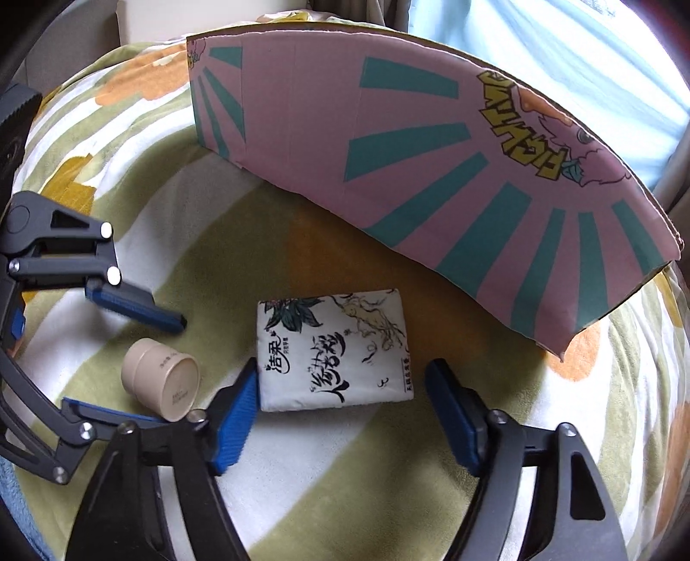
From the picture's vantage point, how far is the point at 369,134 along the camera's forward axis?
97 millimetres

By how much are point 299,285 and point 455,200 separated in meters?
0.082

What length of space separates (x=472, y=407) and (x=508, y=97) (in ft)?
0.346

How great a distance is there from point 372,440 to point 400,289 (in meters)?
0.073

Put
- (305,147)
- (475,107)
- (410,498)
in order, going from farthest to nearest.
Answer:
(305,147)
(410,498)
(475,107)

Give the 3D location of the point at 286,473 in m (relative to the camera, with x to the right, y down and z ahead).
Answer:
(-0.026, 0.078, 0.095)

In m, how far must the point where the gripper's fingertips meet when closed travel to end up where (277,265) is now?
0.063

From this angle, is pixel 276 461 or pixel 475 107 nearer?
pixel 475 107

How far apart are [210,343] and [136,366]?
0.135ft

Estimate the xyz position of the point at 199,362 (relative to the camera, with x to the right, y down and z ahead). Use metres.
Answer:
(-0.072, 0.033, 0.114)

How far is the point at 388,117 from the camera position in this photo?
0.086 meters

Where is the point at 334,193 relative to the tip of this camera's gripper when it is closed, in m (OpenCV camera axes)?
(-0.006, -0.089, 0.000)

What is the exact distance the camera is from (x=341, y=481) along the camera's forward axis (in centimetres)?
9.3

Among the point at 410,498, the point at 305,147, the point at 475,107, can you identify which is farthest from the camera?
the point at 305,147

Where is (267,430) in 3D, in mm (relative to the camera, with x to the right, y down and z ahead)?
(-35, 61, 104)

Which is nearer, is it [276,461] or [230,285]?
[276,461]

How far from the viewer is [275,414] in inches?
4.21

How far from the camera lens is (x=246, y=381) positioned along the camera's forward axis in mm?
93

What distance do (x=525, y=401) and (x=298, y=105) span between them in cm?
18.5

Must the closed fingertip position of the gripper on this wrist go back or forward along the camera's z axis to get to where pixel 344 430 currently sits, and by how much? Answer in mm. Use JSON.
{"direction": "back", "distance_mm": 24}

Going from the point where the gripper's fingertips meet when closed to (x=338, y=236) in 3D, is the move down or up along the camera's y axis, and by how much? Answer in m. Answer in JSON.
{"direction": "up", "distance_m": 0.068}

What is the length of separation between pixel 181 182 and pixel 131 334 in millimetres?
111

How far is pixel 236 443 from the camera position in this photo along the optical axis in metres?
0.075

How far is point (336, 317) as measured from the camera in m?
0.105

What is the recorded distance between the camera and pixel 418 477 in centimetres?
9.3

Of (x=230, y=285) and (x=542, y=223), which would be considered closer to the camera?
(x=542, y=223)

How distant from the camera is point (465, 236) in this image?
0.104 meters
